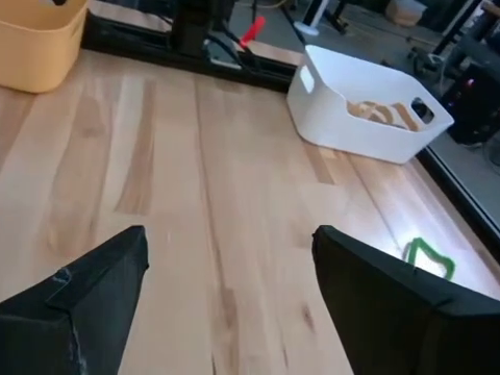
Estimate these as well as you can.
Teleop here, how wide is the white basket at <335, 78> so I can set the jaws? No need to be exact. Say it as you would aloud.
Eight inches
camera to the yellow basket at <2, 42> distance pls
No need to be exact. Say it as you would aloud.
Thirteen inches
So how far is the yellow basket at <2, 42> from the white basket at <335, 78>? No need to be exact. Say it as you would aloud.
Eighteen inches
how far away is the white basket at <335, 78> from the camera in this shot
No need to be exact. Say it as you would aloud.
Twenty-one inches
